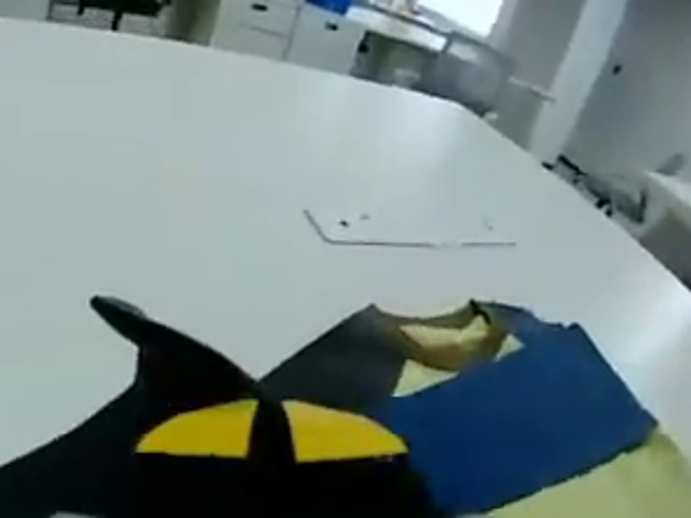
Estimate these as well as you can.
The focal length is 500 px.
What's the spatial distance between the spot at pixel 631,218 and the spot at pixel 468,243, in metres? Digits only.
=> 2.825
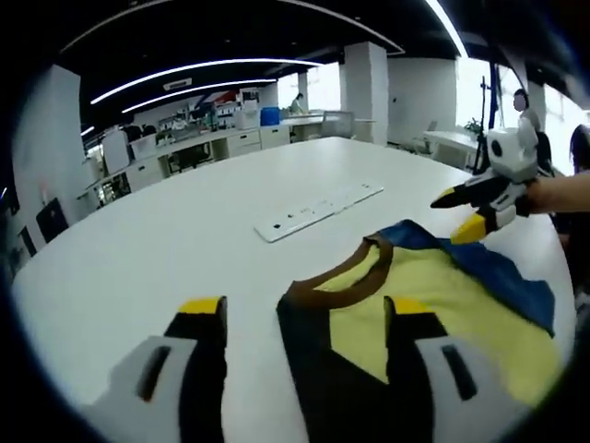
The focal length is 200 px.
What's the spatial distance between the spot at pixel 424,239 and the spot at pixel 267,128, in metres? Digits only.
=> 2.235
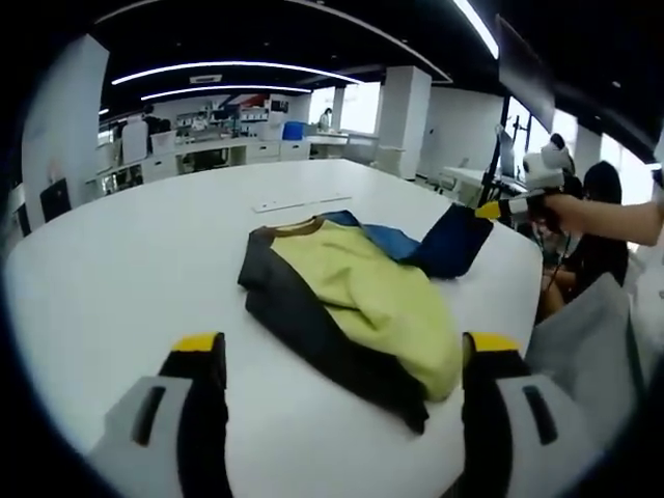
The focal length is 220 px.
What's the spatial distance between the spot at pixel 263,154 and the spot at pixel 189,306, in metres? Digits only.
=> 2.329
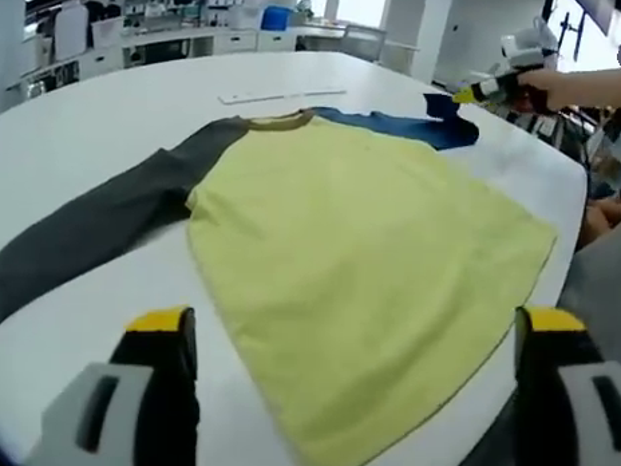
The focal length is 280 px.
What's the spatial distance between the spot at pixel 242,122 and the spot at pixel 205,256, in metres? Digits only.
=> 0.256
